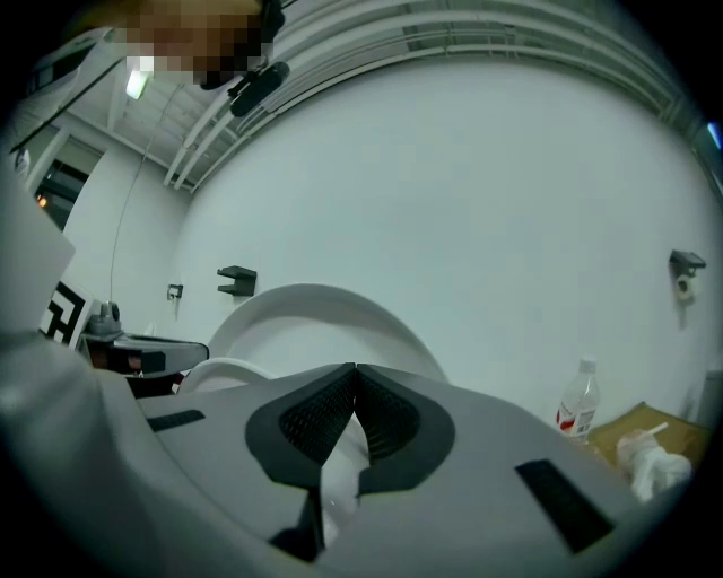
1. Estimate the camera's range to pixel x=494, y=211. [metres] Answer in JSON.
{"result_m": 0.336}
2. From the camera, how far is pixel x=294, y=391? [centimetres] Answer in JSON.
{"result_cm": 6.8}
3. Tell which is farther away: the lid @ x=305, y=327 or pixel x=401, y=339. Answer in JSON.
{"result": "lid @ x=305, y=327"}
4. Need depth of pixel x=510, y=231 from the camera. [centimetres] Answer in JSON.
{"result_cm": 31.3}
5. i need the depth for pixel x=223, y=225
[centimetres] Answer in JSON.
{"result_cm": 89.3}
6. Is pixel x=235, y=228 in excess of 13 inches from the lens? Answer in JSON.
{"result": true}
